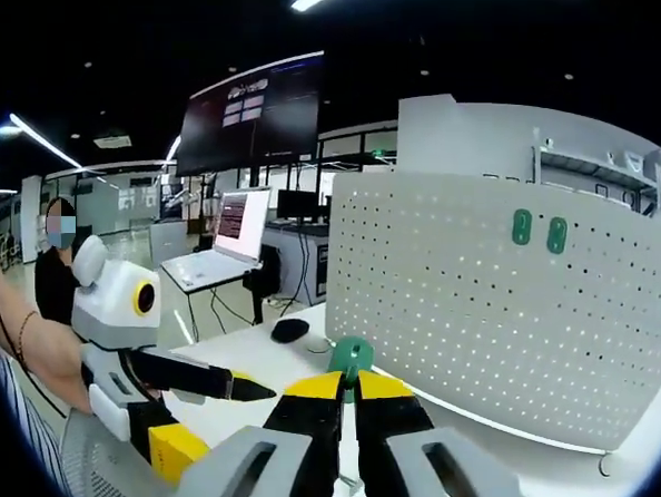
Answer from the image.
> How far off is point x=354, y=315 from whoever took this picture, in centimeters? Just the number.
44.8
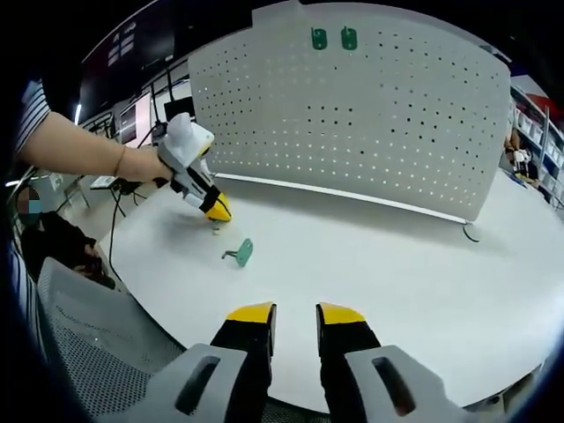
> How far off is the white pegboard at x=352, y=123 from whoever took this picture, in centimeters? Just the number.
28.6
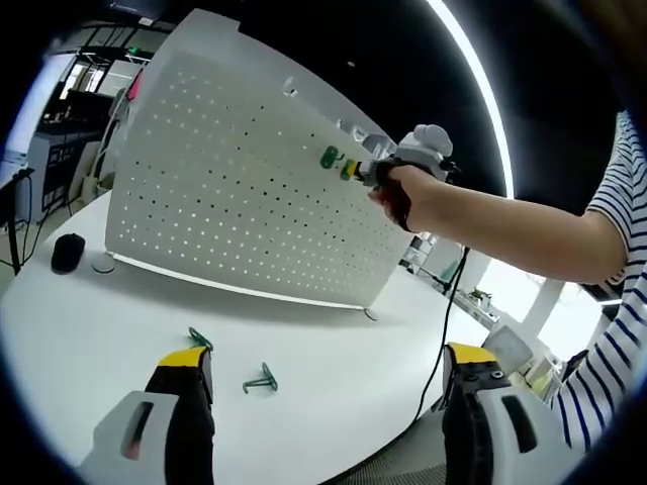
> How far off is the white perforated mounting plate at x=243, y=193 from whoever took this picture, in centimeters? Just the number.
33.1
